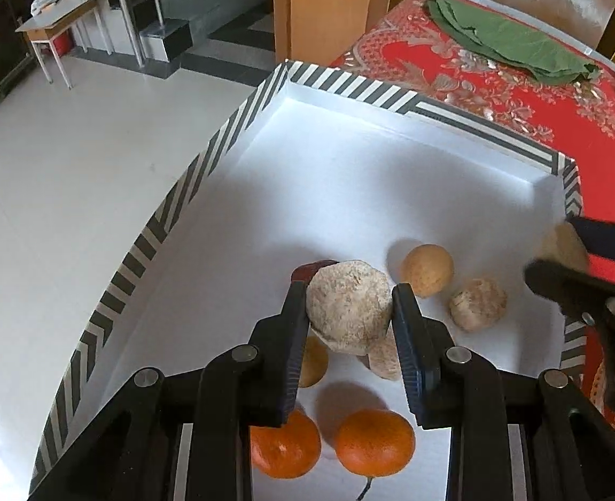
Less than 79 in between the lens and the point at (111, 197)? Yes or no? Yes
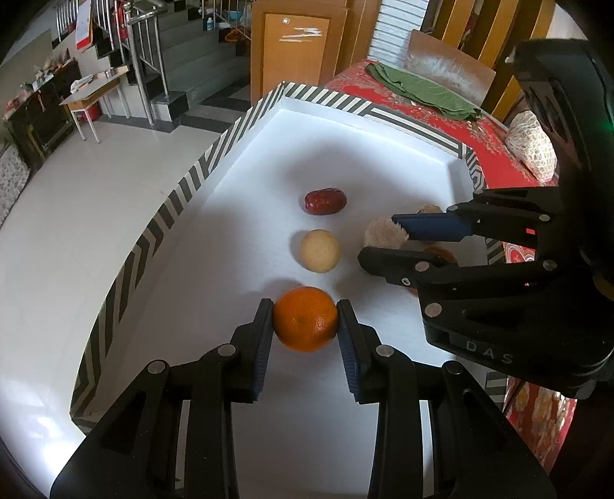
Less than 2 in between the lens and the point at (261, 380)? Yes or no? No
